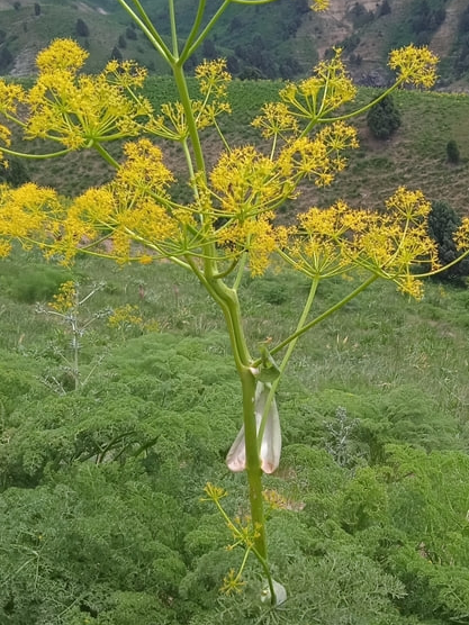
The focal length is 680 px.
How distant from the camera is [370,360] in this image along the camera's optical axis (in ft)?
39.2

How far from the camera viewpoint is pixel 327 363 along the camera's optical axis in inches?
428

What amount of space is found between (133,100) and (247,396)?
3.21 feet

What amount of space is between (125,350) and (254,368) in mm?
3983

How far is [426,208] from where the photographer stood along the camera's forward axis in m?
2.32

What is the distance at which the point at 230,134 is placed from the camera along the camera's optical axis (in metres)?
46.8

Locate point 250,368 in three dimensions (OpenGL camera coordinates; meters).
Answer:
(0.05, -0.18, -2.17)

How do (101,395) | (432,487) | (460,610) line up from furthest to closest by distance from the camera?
1. (101,395)
2. (432,487)
3. (460,610)

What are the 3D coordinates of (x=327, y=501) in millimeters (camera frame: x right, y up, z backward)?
(499, -1014, -3527)

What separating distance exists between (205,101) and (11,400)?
127 inches

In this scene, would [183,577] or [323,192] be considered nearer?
[183,577]

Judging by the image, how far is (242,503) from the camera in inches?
131

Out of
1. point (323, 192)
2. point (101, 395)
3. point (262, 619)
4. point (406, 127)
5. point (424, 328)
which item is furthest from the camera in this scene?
point (406, 127)

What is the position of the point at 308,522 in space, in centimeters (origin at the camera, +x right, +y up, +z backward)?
(38, -108, -337)

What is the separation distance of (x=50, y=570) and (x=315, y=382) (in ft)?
18.7

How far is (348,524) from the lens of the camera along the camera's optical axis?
3523mm

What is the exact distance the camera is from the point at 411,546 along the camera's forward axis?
3098mm

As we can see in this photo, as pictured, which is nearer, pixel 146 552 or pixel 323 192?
pixel 146 552

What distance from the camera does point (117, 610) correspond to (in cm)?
276

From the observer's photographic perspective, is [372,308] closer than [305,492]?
No

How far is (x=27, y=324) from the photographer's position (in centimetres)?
1049

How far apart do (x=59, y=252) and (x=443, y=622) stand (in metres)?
2.27

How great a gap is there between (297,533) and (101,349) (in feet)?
17.7
